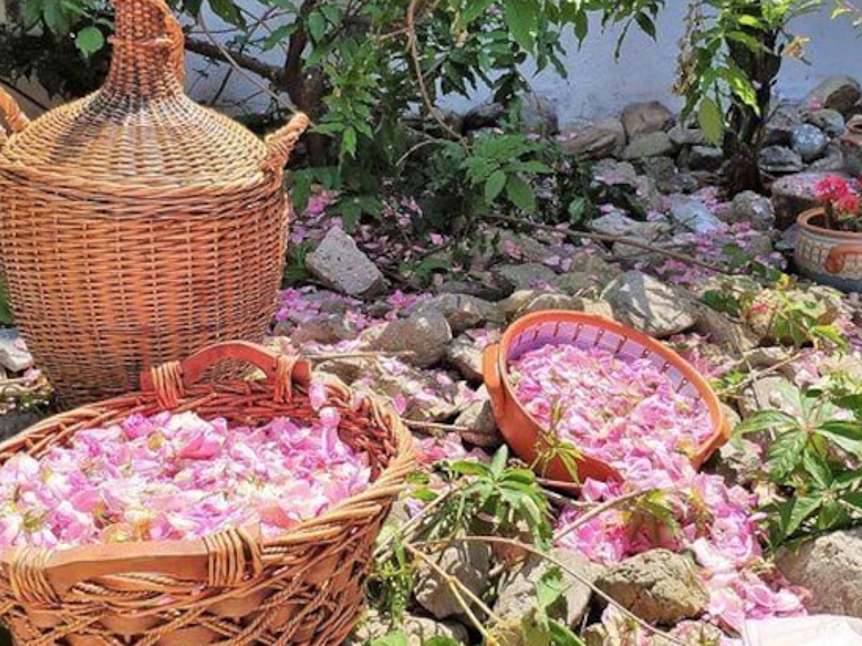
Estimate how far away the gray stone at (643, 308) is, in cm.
287.3
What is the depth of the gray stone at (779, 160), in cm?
482.4
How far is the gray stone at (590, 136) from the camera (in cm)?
486.7
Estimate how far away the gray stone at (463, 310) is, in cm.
284.2
